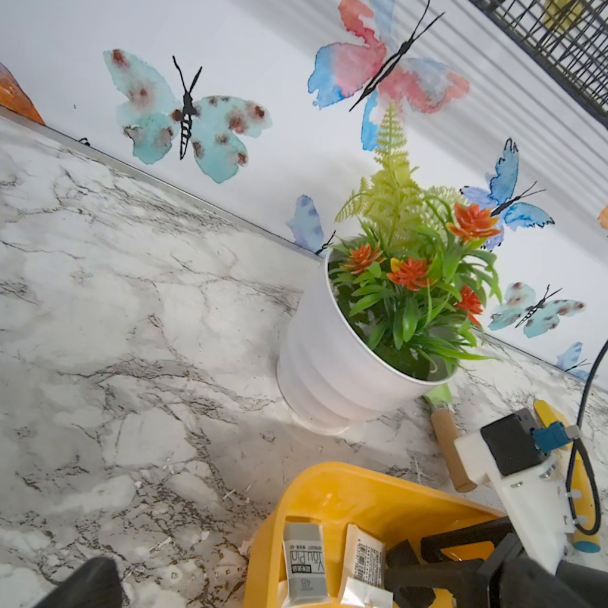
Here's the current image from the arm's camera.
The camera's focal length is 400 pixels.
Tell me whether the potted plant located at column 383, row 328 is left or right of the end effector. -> To bring the tool in line with the potted plant located at column 383, row 328, nudge it right.
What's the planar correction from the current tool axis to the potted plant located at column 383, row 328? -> In gripper coordinates, pointing the fingers straight at the potted plant located at column 383, row 328 calls for a shift of 5.2 centimetres to the right and 2.5 centimetres down.
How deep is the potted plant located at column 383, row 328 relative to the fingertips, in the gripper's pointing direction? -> Ignoring sideways offset, the potted plant located at column 383, row 328 is ahead of the fingertips along the gripper's pointing direction by 18.8 centimetres.
